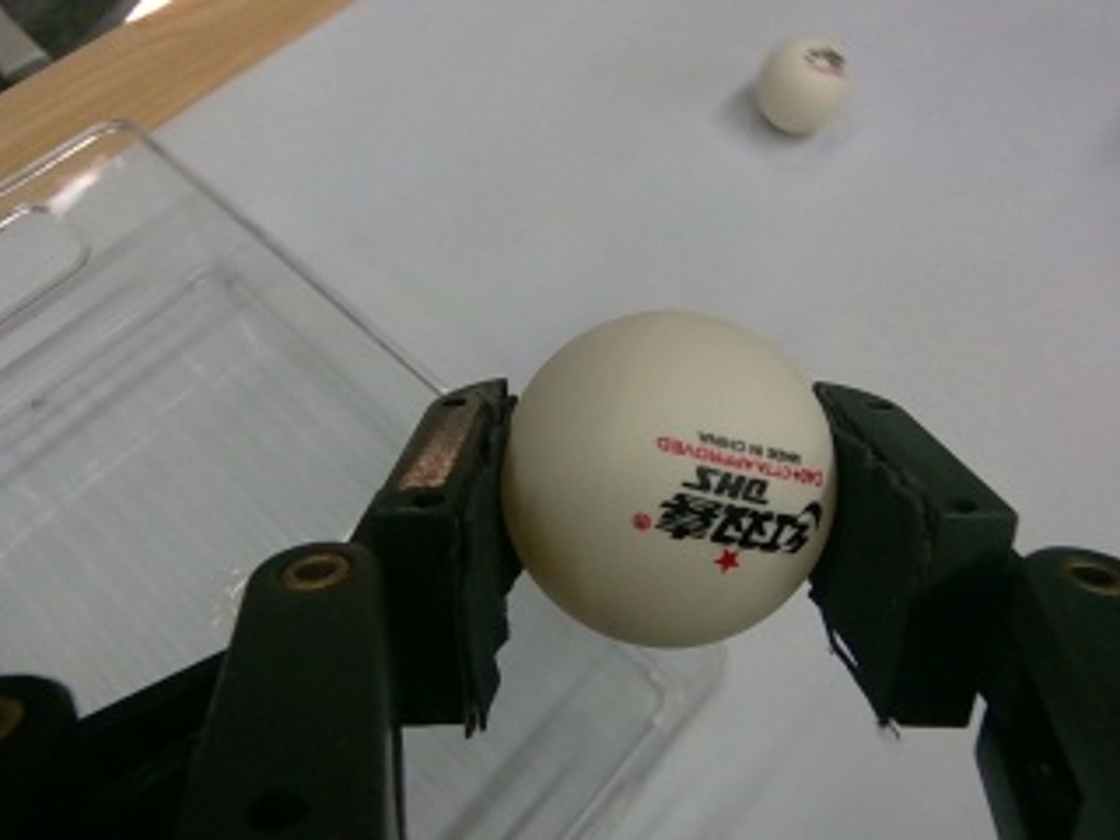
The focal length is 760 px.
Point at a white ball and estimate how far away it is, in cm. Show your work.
Pixel: (803, 92)
Edges: (772, 53), (834, 115)
Size in pixels = sqrt((834 - 772)**2 + (115 - 53)**2) = 88 px
Real size ~ 3.8 cm
Depth = focal length * real size / size in pixels = 760 * 3.8 / 88 = 32.8 cm
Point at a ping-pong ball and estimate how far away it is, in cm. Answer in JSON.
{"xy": [666, 477], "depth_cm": 6.9}
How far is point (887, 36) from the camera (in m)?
0.381
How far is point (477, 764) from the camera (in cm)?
23.9
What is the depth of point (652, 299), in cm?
31.2
